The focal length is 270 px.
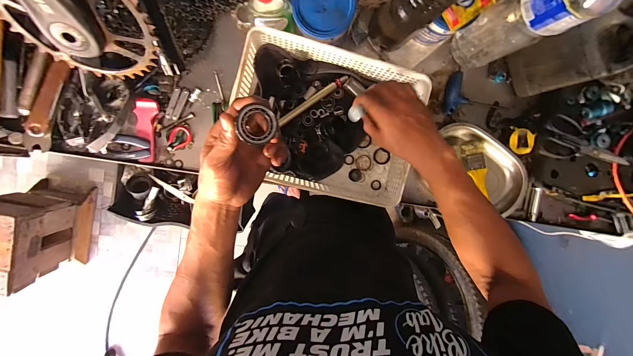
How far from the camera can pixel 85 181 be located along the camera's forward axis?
136.4 centimetres

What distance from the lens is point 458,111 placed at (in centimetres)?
57.3

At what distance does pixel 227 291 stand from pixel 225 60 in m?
0.426

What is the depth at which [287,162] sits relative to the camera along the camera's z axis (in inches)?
20.56

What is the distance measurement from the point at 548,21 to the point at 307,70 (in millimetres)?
368

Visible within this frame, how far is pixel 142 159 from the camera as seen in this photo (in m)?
0.522

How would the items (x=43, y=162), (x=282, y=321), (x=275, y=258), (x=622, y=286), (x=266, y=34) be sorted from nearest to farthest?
(x=282, y=321), (x=275, y=258), (x=266, y=34), (x=622, y=286), (x=43, y=162)

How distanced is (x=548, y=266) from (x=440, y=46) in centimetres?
84.8

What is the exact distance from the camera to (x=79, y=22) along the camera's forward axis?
0.811 ft

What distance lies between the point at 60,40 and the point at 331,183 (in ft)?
1.414

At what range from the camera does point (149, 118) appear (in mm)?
516

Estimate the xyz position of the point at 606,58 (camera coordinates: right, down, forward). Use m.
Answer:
(0.458, -0.189, 0.428)

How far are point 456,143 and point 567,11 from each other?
0.283m

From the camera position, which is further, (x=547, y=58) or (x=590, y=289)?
(x=590, y=289)

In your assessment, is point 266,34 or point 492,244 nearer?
point 492,244

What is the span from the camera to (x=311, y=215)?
0.505 m

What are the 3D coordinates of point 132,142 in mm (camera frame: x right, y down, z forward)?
(-352, -69, 521)

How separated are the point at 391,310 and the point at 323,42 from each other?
419mm

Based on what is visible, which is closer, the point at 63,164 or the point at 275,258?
the point at 275,258

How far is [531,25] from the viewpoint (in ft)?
1.245

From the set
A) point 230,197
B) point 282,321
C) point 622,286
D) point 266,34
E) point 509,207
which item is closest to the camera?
point 282,321

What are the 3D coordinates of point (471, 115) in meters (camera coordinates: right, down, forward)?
(0.327, -0.131, 0.572)

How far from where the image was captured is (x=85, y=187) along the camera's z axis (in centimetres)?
136.7
